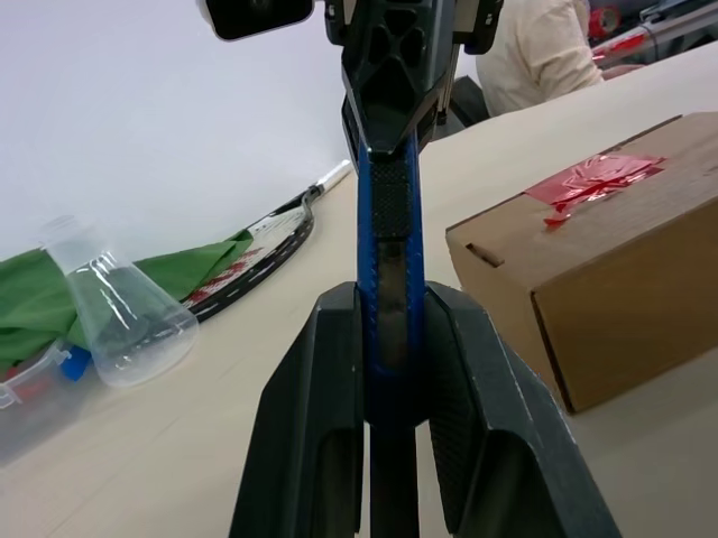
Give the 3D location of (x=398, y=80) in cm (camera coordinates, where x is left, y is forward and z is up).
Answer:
(-0.9, 9.9, 4.3)

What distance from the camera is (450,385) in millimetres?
68

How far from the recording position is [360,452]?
63 mm

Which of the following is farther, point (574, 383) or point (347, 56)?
point (574, 383)

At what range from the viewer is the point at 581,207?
0.595 ft

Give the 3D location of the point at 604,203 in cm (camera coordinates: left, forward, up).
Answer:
(-9.8, 17.5, 2.7)

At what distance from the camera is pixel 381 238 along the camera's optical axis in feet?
0.29

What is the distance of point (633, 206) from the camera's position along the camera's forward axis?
0.529ft

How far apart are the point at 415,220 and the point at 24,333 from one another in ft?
1.78

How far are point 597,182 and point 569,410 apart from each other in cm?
10.5

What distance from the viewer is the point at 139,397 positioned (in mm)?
369

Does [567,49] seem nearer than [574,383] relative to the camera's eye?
No

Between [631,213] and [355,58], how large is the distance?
0.382ft

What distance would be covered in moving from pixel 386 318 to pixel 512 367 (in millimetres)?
25

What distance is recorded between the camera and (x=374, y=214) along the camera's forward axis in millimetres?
92

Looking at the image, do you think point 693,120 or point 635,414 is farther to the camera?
point 693,120

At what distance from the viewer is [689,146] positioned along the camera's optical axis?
191 mm
